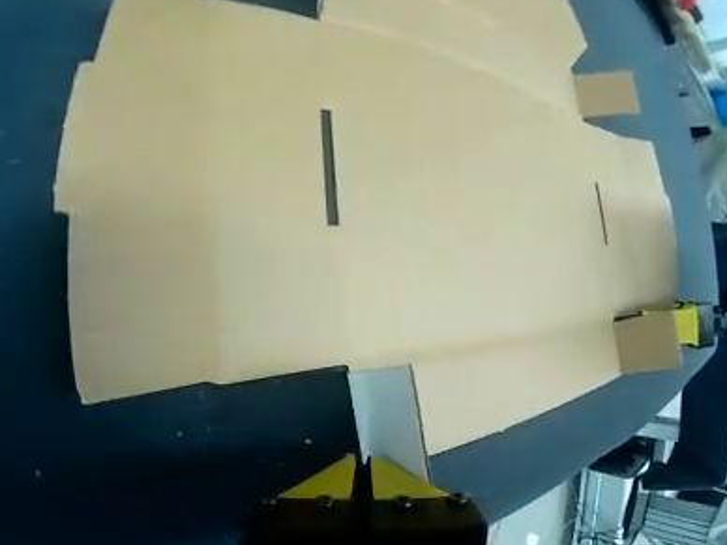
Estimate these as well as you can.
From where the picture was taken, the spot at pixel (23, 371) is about 7.8 centimetres away.
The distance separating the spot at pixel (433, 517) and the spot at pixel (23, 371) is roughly 11.4 centimetres.
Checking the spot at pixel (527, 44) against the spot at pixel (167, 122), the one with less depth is the spot at pixel (167, 122).
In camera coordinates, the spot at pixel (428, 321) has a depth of 14.6 centimetres.
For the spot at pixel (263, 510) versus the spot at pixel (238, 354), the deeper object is the spot at pixel (238, 354).
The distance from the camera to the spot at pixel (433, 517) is 6.7 centimetres.
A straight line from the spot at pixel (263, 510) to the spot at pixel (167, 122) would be 11.1 centimetres long.
